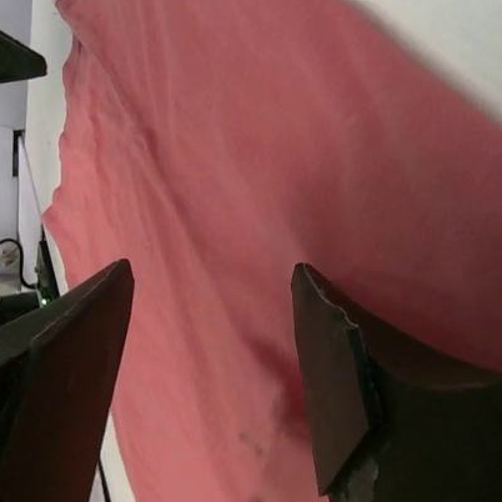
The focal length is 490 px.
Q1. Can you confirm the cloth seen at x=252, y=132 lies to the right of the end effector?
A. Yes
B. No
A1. A.

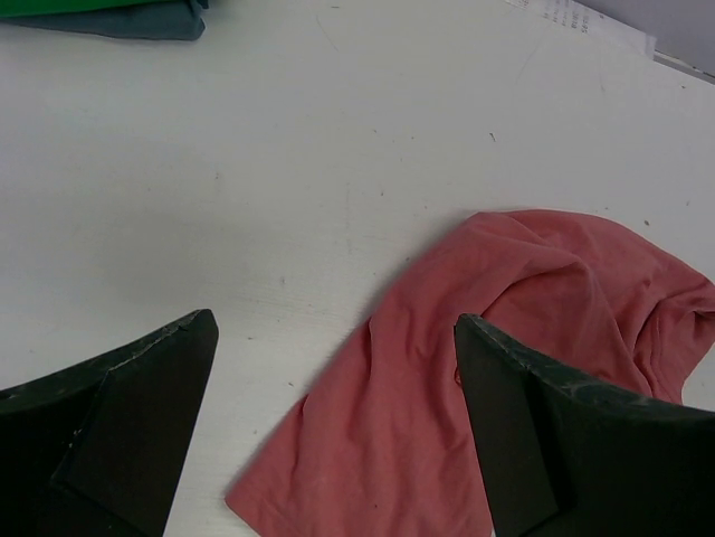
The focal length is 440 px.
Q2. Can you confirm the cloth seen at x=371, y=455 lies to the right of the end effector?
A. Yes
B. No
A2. A.

